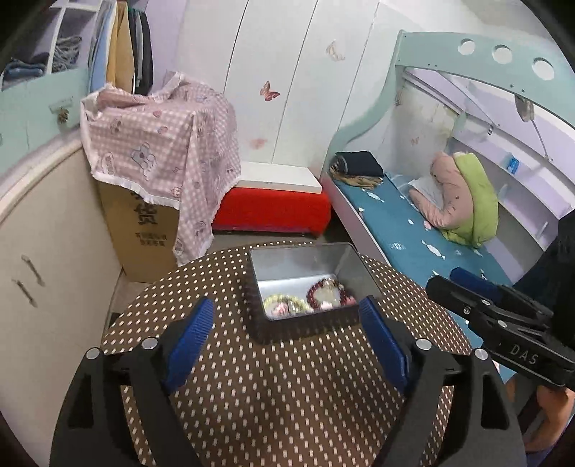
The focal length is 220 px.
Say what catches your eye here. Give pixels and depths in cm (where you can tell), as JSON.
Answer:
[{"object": "dark red bead bracelet", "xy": [323, 288]}, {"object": "silver metal tin", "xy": [284, 265], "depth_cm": 29.3}, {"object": "round brown polka-dot table", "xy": [288, 388], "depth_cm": 20.1}, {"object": "red bench", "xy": [270, 212], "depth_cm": 132.8}, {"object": "teal sheet", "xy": [414, 230], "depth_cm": 114.5}, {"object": "pale green bead bracelet", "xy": [284, 301]}]

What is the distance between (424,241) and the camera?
107.0 cm

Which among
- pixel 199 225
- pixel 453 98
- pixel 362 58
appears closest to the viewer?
pixel 199 225

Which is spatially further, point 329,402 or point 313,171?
point 313,171

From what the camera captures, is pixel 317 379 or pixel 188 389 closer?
pixel 188 389

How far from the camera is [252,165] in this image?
1408mm

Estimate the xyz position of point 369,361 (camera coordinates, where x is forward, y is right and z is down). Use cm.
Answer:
(24.0, 10.3, 15.3)

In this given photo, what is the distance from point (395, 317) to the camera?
0.30m

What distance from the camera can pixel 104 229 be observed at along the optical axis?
0.73 m

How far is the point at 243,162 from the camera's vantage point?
142.4 centimetres

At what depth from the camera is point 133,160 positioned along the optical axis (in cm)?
57.6

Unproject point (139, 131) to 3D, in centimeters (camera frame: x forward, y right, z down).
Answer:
(52.3, -47.3, -34.8)

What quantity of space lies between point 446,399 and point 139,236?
1101 millimetres

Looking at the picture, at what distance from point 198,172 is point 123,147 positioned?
0.30 m

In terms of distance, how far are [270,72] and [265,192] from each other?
0.77 m

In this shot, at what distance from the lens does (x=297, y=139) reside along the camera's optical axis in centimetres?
141.5

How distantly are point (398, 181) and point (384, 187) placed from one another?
0.22 metres

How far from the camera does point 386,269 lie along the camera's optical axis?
0.38m
